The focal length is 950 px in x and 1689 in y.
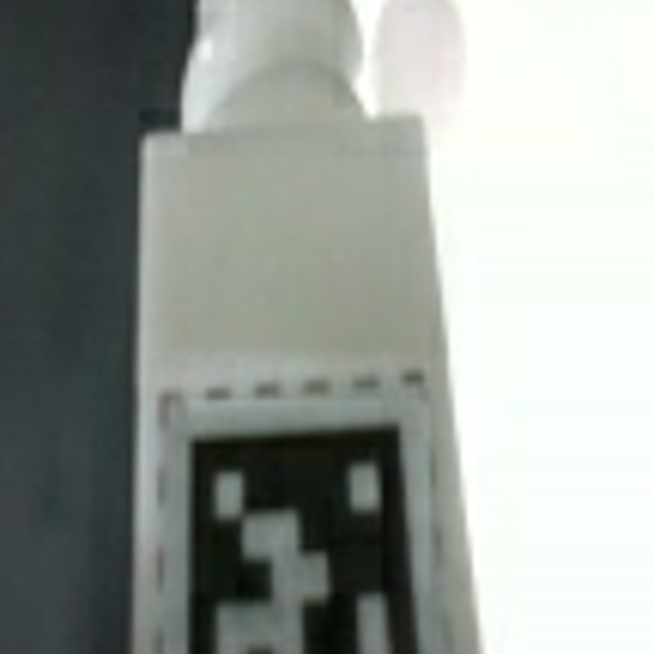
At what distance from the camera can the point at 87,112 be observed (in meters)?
0.203

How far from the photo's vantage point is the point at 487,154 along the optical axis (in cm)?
20.6

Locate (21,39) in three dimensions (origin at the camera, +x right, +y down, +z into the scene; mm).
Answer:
(-66, -35, 201)

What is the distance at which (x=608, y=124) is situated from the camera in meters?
0.207

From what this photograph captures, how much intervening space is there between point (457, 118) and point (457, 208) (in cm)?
1.1

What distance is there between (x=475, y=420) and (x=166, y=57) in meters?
0.080

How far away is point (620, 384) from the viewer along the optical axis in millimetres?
212

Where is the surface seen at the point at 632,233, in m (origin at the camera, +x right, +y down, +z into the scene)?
(0.065, -0.011, 0.210)

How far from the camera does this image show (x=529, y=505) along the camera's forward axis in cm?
21.3

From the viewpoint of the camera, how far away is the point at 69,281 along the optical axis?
0.205 m

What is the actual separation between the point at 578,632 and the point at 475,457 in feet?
0.102

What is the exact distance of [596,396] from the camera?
0.696 ft

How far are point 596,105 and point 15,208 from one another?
0.125m

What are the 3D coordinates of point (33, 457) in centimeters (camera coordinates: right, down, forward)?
(-6.5, 1.6, 20.8)

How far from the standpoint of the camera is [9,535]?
20.9 centimetres

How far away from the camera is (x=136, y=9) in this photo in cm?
20.2

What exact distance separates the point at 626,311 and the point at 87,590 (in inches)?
4.80

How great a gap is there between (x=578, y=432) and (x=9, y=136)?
12.8 centimetres
